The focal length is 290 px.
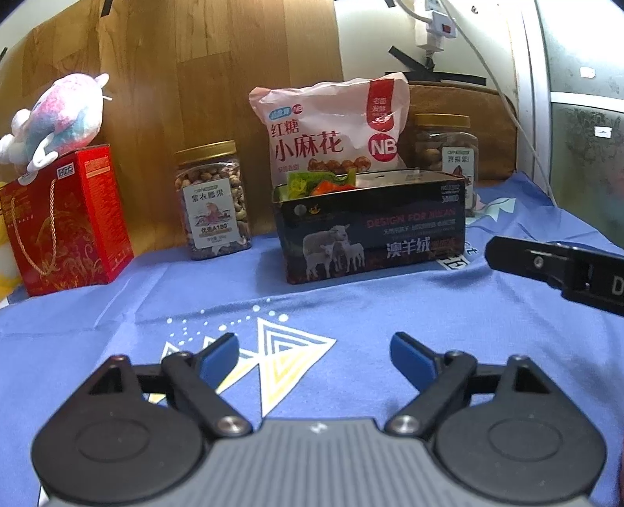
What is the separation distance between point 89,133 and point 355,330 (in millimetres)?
439

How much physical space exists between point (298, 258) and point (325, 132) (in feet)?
0.652

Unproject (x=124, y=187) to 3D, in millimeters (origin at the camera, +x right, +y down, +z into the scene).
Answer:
(-320, -117, 416)

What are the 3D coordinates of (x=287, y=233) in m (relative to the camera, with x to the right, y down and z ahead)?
(-0.022, -0.018, 0.270)

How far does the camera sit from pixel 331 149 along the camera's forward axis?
0.381 metres

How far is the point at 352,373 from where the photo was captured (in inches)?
6.75

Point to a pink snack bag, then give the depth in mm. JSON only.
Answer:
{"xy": [335, 124], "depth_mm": 379}

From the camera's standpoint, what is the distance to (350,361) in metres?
0.182

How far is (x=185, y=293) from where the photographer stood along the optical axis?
28.4 centimetres

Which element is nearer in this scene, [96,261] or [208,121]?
[96,261]

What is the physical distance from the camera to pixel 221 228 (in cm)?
38.0

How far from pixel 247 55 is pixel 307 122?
0.525ft

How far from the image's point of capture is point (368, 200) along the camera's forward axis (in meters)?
0.267

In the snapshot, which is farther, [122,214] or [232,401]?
[122,214]

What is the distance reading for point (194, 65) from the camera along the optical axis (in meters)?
0.364

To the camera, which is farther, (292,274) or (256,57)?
(256,57)

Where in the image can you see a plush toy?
(56, 116)

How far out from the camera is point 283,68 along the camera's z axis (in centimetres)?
39.3

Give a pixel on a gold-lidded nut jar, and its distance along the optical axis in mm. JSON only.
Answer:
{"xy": [213, 199], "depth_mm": 363}

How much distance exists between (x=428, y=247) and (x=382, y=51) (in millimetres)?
361

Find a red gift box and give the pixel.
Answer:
[64,222]
